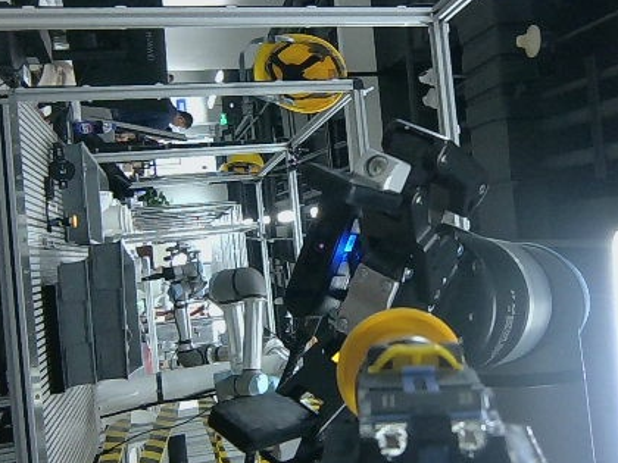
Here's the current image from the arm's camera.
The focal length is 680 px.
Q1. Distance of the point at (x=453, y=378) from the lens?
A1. The depth is 15.6cm.

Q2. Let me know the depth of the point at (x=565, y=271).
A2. Looks like 42.9cm.

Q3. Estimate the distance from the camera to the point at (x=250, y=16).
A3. It's 135.8cm away.

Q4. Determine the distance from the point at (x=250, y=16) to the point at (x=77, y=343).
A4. Around 121.9cm, point to point.

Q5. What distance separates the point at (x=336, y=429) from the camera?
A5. About 15.6cm.

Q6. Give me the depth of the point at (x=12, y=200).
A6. Looks like 181.2cm.

